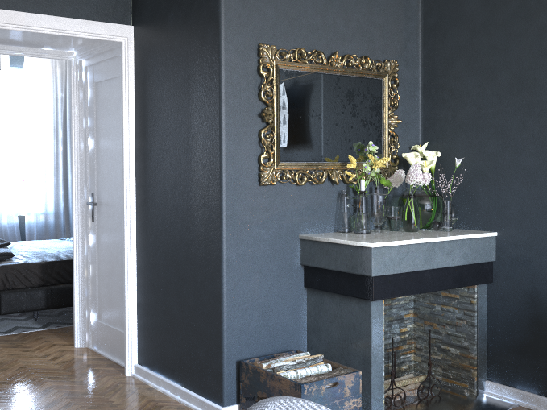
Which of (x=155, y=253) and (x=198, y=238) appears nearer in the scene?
(x=198, y=238)

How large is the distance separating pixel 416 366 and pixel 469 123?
1585 millimetres

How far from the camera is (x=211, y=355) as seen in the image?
394 cm

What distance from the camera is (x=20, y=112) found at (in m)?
9.16

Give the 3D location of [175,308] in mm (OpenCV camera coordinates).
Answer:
(-580, 610, 4277)

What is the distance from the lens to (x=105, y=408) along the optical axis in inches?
161

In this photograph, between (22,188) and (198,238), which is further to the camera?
(22,188)

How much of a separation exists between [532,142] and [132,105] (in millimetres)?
2489

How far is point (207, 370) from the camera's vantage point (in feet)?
13.1

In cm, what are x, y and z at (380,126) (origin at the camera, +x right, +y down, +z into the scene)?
(66, -49, 439)

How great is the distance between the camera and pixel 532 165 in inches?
155

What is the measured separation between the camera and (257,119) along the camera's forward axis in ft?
12.8

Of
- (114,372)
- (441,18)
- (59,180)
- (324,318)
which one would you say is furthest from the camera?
(59,180)

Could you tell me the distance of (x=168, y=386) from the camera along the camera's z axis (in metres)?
4.32

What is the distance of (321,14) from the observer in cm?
412

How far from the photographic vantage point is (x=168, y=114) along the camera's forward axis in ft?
14.0

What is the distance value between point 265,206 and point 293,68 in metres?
0.79

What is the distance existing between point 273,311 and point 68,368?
69.1 inches

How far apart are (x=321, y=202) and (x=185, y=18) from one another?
1.31m

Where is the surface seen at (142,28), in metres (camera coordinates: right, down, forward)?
(-0.83, -1.12, 4.53)

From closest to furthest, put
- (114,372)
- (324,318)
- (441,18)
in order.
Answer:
(324,318)
(441,18)
(114,372)

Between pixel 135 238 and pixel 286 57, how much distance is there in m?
1.60

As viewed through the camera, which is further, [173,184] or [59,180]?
[59,180]
